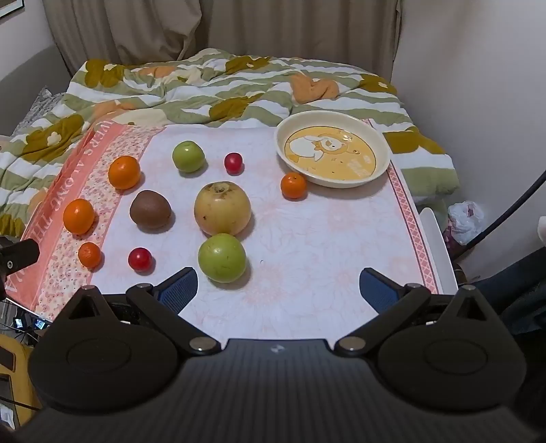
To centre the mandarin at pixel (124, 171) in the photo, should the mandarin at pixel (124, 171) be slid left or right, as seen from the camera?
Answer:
Right
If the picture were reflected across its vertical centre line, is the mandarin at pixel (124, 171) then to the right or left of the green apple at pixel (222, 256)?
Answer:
Right
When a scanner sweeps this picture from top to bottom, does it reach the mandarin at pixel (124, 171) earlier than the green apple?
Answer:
Yes
